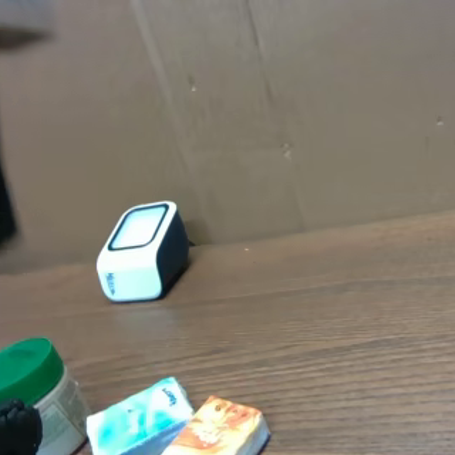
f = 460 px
sideways alignment to the round green lid at 19,374 (millimeters; count right as positive) = -192
remaining gripper advance to the round green lid at 19,374 (millimeters) = 199
